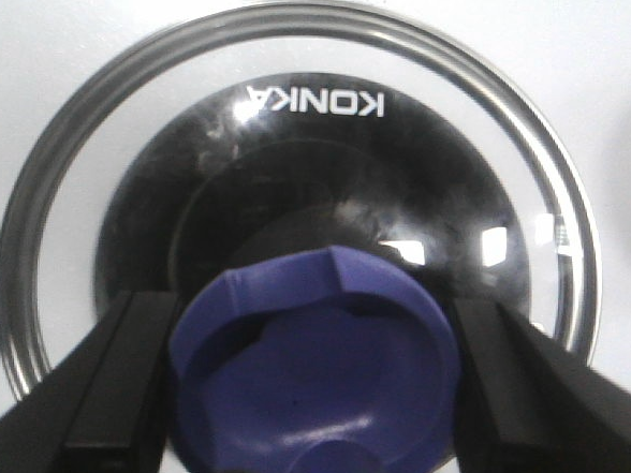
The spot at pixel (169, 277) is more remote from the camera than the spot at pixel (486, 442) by 103mm.
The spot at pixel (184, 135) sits 183mm from the camera.
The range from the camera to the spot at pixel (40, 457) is 67mm.
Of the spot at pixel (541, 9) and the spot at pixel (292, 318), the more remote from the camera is the spot at pixel (541, 9).
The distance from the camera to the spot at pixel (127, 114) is 261mm.
